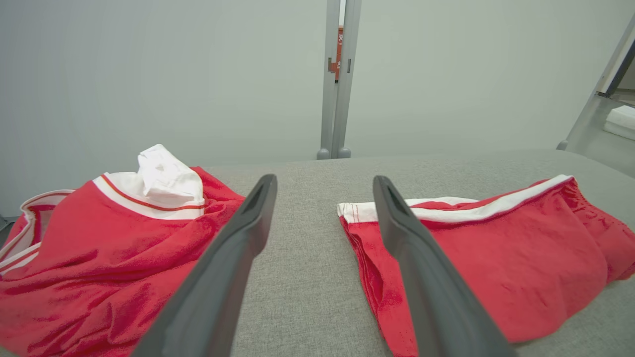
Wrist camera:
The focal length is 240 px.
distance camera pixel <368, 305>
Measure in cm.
21.0
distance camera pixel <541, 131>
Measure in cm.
90.1
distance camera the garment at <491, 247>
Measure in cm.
24.4
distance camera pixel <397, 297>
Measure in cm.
20.2
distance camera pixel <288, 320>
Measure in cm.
19.7
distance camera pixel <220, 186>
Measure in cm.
32.8
